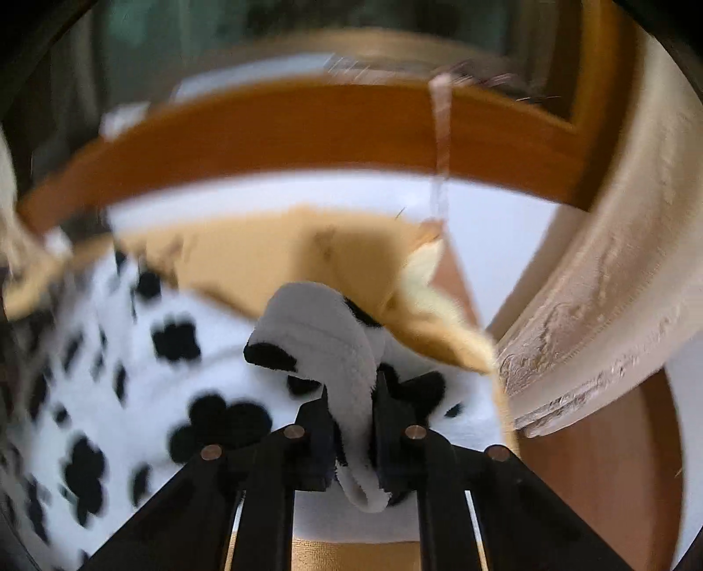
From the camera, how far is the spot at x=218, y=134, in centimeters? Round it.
21 centimeters.
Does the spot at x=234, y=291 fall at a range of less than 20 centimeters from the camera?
Nope.
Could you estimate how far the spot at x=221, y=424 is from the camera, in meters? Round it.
0.14 meters.
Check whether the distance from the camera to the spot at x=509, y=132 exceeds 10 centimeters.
Yep.
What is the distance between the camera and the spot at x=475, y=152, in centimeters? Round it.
24 centimeters.
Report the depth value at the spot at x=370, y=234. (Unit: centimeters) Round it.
28 centimeters.
